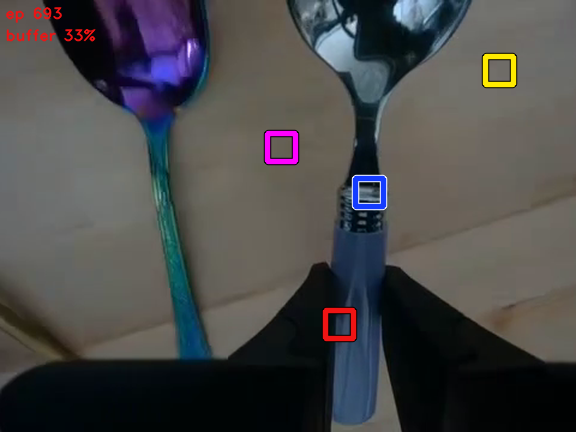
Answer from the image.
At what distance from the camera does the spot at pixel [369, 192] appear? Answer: 3.3in, roughly.
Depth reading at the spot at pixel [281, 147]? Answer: Close to 5.6in.
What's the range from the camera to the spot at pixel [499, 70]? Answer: It's roughly 5.3in from the lens.
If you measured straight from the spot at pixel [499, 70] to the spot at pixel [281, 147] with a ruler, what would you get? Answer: Close to 3.3in.
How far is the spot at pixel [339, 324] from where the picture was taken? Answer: It's about 3.6in away.
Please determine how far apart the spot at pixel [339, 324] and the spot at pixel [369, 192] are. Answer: Approximately 1.2in.
